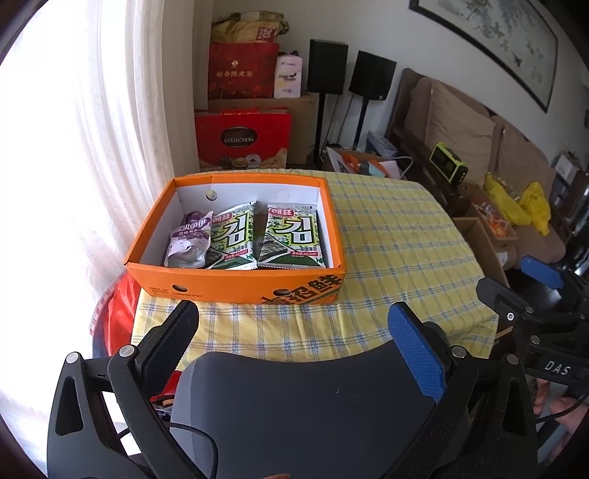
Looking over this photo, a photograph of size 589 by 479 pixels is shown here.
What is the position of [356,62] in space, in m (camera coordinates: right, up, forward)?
(0.287, 0.789, 0.773)

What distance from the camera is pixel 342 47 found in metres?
0.603

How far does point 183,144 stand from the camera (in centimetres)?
47.4

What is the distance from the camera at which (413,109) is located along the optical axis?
918 millimetres

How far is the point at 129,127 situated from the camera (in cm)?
28.2

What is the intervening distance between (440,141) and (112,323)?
4.294ft

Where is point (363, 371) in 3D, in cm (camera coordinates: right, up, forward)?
(7.2, -13.7, 19.4)

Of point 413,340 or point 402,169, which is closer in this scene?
point 413,340

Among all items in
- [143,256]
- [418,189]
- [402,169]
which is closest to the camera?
[143,256]

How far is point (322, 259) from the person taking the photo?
265mm

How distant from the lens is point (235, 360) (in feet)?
0.627

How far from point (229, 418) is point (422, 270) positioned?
0.344 m

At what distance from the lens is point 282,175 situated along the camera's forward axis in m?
0.341

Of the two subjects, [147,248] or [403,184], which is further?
[403,184]

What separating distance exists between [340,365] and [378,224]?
27.3 cm

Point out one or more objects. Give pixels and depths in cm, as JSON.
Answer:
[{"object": "purple pack", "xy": [189, 240], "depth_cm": 25.2}, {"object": "bench", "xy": [398, 258], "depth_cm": 34.4}, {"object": "orange box", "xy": [242, 289], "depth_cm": 23.5}]

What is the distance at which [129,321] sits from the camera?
1.122 ft

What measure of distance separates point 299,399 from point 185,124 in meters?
0.583
